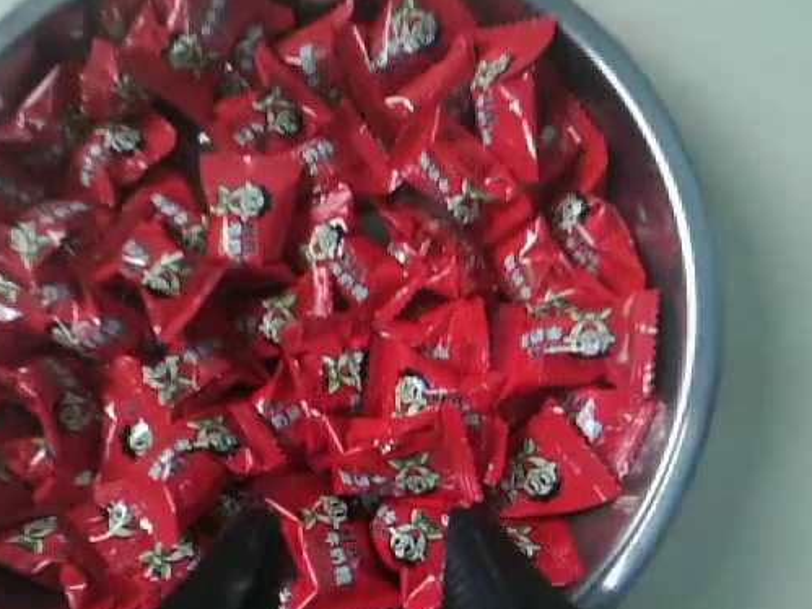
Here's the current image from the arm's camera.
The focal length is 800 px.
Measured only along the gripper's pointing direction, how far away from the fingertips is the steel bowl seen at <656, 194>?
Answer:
11 centimetres along the approach axis.
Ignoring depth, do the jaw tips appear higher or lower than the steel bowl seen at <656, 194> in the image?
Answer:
In the image, the jaw tips appear lower than the steel bowl seen at <656, 194>.
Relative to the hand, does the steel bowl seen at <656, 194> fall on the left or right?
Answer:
My answer: right.
